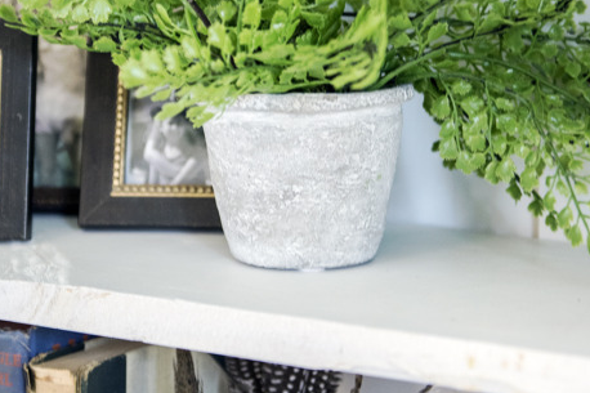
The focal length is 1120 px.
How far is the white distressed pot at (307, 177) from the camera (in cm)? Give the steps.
Edges: (205, 145), (400, 145)
True span ≈ 12.5 cm
Apparent span = 400 - 205 = 195 px
Distance from the camera = focal length * true span / apparent span = 1120 * 12.5 / 195 = 71.8 cm
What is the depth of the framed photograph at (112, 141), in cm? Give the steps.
Edges: (105, 53), (105, 228)
True span ≈ 13.7 cm
Apparent span = 228 - 53 = 175 px
Distance from the camera = focal length * true span / apparent span = 1120 * 13.7 / 175 = 87.7 cm
